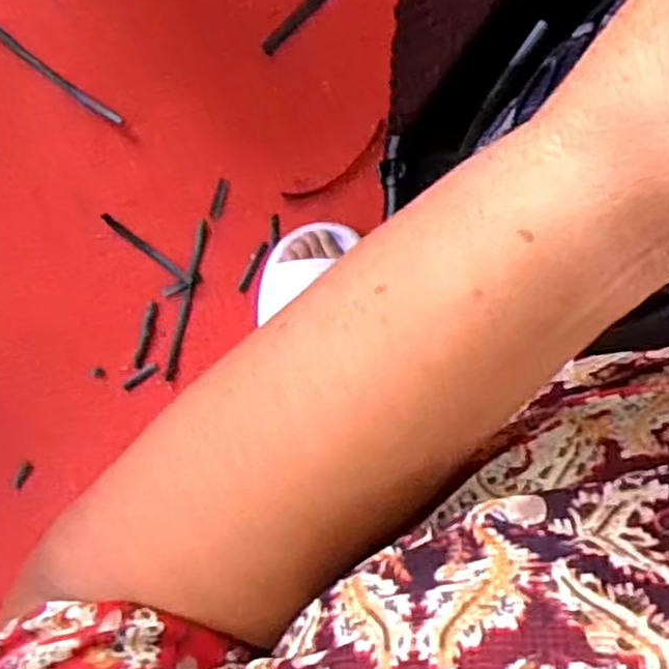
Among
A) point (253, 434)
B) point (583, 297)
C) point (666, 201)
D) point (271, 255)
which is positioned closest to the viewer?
point (666, 201)

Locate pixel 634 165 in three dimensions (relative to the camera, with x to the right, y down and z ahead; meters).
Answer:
(0.059, -0.033, 0.150)

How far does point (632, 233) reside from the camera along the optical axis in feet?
0.525

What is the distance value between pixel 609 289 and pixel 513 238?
29 millimetres

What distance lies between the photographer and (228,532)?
0.202 meters

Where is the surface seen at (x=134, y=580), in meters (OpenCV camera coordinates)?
(-0.059, 0.072, 0.208)

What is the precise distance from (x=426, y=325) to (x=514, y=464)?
0.268 feet

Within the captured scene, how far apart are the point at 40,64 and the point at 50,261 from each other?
198mm

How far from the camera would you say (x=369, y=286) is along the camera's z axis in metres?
0.183

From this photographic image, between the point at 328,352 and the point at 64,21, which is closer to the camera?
the point at 328,352

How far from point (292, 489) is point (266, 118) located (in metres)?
0.611

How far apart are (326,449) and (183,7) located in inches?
27.23

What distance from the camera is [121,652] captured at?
0.194 metres

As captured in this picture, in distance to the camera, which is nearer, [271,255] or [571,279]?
[571,279]

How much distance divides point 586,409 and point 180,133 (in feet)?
1.940

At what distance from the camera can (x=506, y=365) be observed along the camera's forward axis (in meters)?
0.186

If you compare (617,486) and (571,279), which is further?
(617,486)

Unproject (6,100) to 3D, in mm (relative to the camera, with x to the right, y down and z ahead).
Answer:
(-325, -231, 715)

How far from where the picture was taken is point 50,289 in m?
0.707

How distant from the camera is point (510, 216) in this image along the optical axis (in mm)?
163

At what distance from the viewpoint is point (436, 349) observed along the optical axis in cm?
17.7

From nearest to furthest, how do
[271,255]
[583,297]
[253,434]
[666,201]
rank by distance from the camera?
[666,201], [583,297], [253,434], [271,255]

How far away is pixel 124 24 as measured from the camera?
29.35 inches
